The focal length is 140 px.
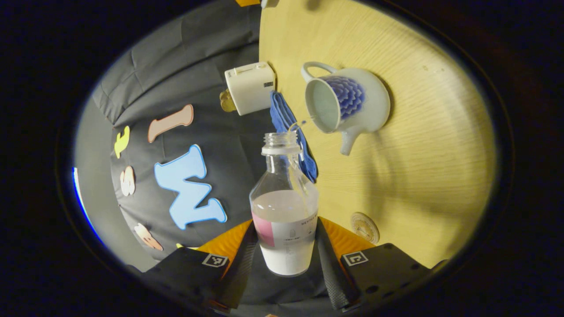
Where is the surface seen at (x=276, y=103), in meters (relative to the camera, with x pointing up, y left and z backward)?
(0.220, 0.022, -0.440)

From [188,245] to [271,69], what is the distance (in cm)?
90.4

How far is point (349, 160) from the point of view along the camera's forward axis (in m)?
0.244

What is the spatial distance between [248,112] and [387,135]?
1.760 feet

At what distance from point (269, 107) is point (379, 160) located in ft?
1.741

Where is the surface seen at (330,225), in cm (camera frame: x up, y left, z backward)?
(-7.0, -4.5, -11.5)

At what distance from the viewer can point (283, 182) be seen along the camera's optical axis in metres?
0.107

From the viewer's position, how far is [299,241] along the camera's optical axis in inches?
3.98

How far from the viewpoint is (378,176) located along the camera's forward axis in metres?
0.174

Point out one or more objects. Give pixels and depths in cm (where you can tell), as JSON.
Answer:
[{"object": "water bottle", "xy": [284, 207]}, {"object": "round coaster", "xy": [365, 227]}, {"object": "open teapot", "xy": [348, 103]}, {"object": "white toaster", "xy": [250, 87], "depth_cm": 40.1}, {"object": "wooden table", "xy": [423, 145]}, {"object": "folded blue towel", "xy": [283, 112], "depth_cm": 43.3}]

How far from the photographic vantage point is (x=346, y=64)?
13.3cm

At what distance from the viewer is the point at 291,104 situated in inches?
15.81

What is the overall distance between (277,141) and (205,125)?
58.2cm

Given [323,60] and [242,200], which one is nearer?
[323,60]

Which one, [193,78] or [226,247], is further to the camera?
[193,78]

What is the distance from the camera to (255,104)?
50.7cm

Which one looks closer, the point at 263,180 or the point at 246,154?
the point at 263,180

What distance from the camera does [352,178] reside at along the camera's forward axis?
0.249 metres
